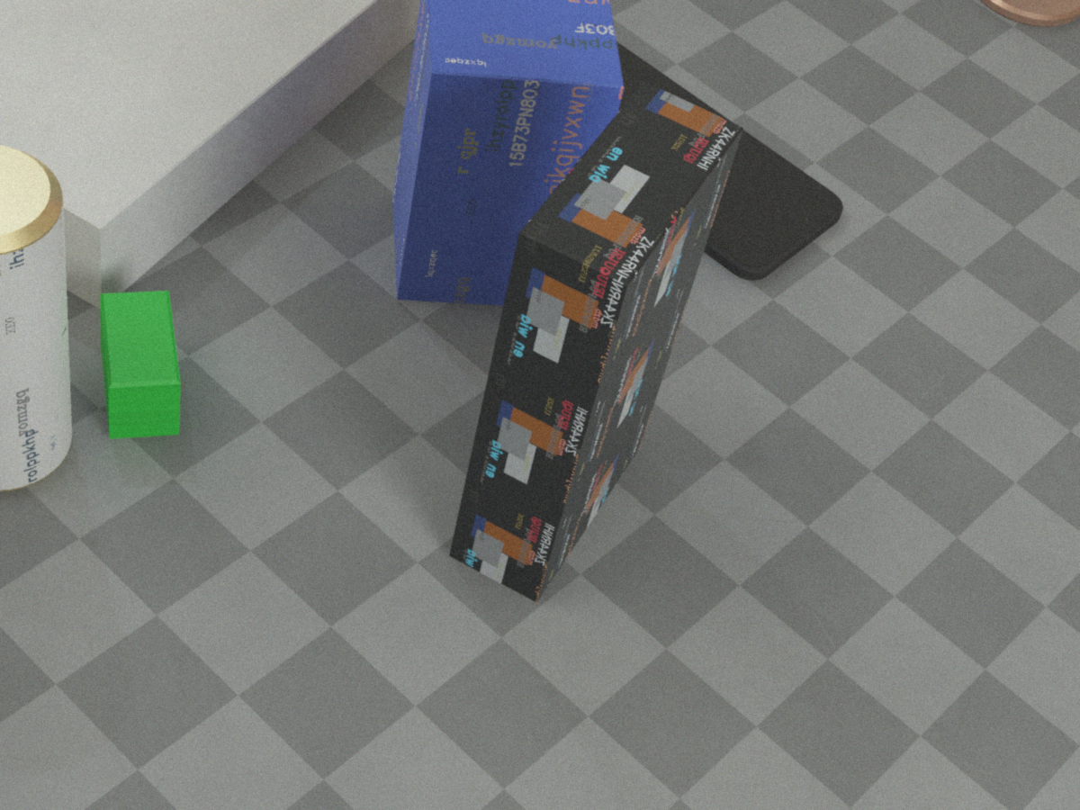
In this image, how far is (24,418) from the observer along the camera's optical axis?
0.68 metres

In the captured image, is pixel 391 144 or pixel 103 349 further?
pixel 391 144

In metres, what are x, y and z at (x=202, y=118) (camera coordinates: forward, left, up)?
(0.790, 0.141, 0.120)

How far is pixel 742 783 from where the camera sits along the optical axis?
680 millimetres

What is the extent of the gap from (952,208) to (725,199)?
0.387 feet

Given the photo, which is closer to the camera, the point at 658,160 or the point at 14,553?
the point at 658,160

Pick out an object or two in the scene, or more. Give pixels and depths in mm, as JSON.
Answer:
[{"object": "block", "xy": [139, 364], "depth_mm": 717}]

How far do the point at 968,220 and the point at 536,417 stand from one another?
1.120ft

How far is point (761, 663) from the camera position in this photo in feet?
2.35

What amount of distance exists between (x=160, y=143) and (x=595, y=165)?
0.777 ft

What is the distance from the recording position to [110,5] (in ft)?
2.71

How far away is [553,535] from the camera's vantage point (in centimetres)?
68.5

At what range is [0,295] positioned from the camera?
24.68 inches

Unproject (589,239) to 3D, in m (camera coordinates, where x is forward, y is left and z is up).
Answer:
(0.595, -0.016, 0.052)

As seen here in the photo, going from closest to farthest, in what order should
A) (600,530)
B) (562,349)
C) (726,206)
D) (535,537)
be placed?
(562,349) → (535,537) → (600,530) → (726,206)

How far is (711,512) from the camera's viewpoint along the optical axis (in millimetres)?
760

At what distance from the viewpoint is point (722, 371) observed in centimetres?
81.1

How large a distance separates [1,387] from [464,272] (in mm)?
213
